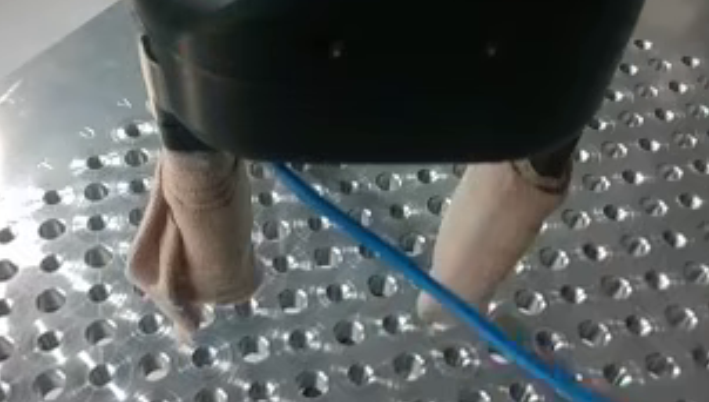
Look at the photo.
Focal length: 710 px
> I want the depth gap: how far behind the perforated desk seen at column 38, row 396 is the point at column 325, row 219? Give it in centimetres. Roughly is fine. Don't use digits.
five centimetres
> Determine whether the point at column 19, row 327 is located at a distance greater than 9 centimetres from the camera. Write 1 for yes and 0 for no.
1
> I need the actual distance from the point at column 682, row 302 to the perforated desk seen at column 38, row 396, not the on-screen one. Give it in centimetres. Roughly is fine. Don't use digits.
nineteen centimetres
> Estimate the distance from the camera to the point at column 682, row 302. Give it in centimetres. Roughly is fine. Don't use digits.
twenty-two centimetres
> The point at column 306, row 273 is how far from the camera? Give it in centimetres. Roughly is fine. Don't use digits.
twenty-two centimetres
